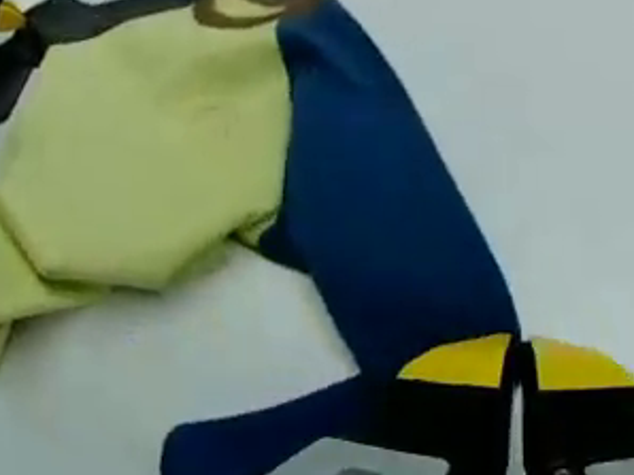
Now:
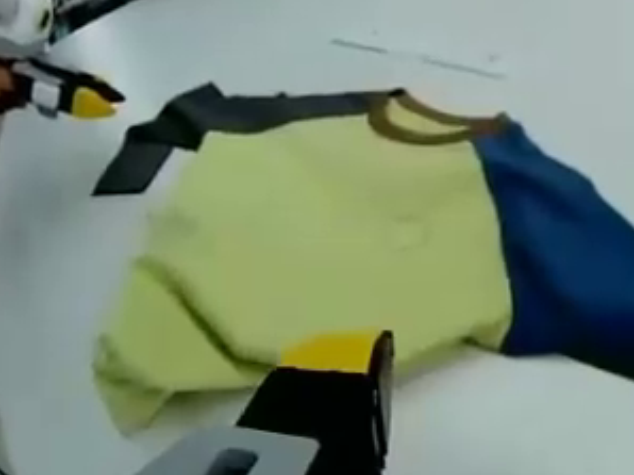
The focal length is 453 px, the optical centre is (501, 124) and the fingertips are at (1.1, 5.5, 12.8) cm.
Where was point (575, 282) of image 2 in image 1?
[341, 159]
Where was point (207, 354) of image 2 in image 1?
[26, 279]
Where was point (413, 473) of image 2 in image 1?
[172, 393]
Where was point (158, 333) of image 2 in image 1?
out of view
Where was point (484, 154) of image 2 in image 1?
[292, 32]
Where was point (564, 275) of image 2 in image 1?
[333, 152]
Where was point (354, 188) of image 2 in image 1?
[168, 84]
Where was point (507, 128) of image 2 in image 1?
[324, 4]
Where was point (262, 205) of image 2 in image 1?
[79, 114]
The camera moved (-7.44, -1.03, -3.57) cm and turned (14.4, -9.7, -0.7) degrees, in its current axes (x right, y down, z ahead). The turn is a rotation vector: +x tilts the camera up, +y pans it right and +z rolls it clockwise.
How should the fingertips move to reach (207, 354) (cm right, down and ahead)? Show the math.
Match in image 1: (26, 279)
Lens distortion: too large to triangulate
Depth by eye ≈ 17.1 cm
Right of the camera ≈ -14.9 cm
Down from the camera ≈ 11.6 cm
From the fingertips = (right, down, depth) - fingertips = (-14.9, 11.6, 17.1) - (1.1, 5.5, 12.8) = (-16.0, 6.1, 4.3) cm
Between the fingers? no
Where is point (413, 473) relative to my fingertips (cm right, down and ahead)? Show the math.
Match in image 1: (172, 393)
Lens distortion: too large to triangulate
Depth by eye ≈ 14.4 cm
Right of the camera ≈ -3.6 cm
Down from the camera ≈ 14.5 cm
From the fingertips = (right, down, depth) - fingertips = (-3.6, 14.5, 14.4) - (1.1, 5.5, 12.8) = (-4.7, 9.0, 1.6) cm
Between the fingers? no
